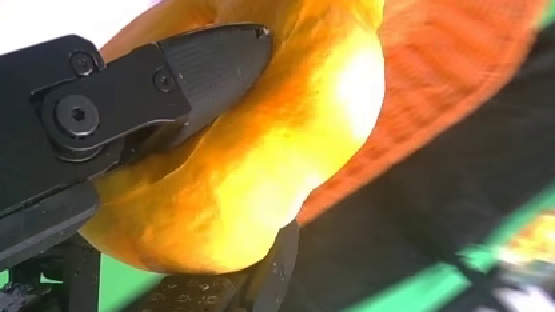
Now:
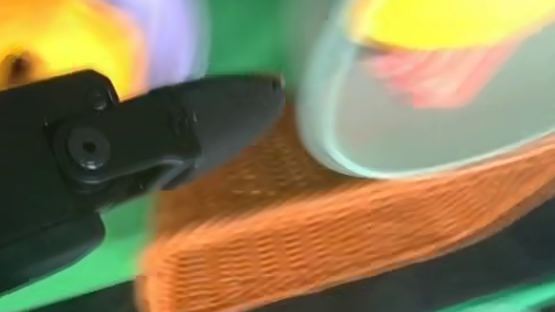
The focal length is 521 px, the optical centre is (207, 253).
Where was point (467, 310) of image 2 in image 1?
[549, 200]
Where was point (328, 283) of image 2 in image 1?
[378, 162]
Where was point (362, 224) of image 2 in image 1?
[389, 99]
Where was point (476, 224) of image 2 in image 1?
[501, 57]
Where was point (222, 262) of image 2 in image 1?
hidden
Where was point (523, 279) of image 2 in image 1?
out of view
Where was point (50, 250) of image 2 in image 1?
on the gripper
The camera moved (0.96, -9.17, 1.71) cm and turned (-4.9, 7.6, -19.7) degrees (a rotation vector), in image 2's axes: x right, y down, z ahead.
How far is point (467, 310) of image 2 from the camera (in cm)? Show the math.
Match in image 1: (549, 200)
Lens distortion: small
With the camera's turn undone = (549, 200) rotated by (4.9, -7.6, 19.7) degrees = (465, 260)
Disparity in y = 260 - 310 = -50 px
Pixels from centre = 260 - 253 = 7 px
Depth = (focal length * move down - pixels from centre * move ahead) / disparity = (521 * (-9.17) - 7 * 1.71) / (-50) = (-4777.57 - 11.97) / (-50) = -4789.54 / (-50) = 95.8 cm
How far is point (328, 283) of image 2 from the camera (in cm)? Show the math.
Match in image 1: (378, 162)
Lens distortion: small
With the camera's turn undone = (378, 162) rotated by (4.9, -7.6, 19.7) degrees = (335, 171)
Disparity in y = 171 - 283 = -112 px
Pixels from centre = 171 - 253 = -82 px
Depth = (focal length * move down - pixels from centre * move ahead) / disparity = (521 * (-9.17) - (-82) * 1.71) / (-112) = (-4777.57 - (-140.22)) / (-112) = -4637.35 / (-112) = 41.4 cm
